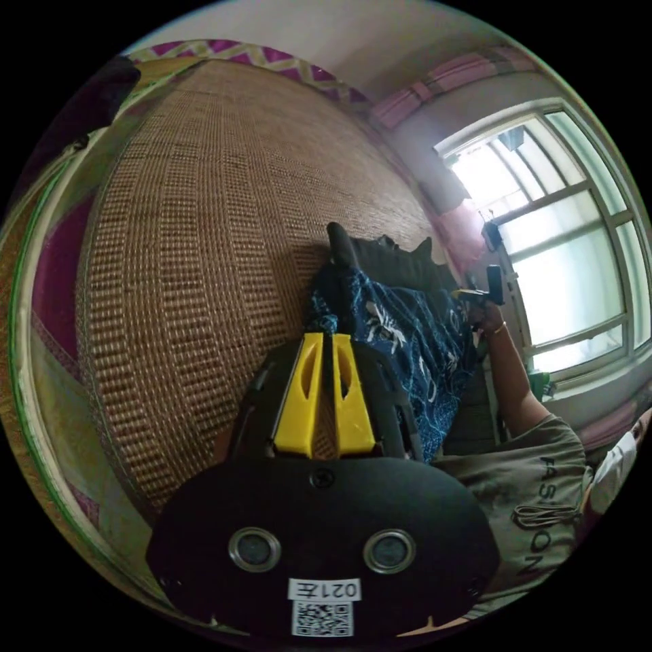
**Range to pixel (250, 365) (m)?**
The depth is 0.168 metres.

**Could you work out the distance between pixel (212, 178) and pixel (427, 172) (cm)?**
Approximately 193.4 centimetres.

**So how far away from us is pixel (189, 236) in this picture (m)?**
It's about 0.153 metres away.

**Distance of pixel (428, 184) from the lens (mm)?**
The depth is 1276 millimetres.

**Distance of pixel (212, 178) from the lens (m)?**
The depth is 0.177 metres.

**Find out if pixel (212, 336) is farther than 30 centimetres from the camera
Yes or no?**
No

